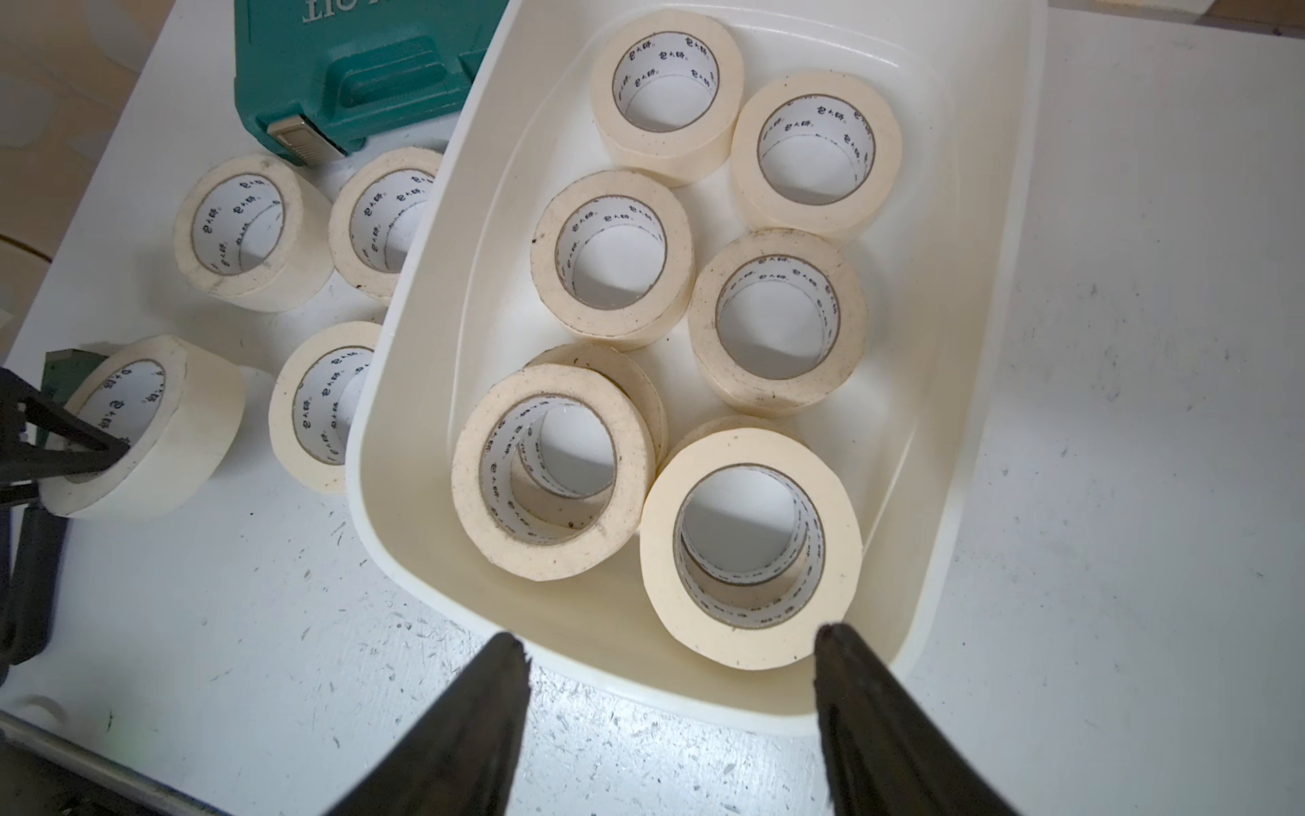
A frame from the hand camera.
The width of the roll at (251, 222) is 125 mm.
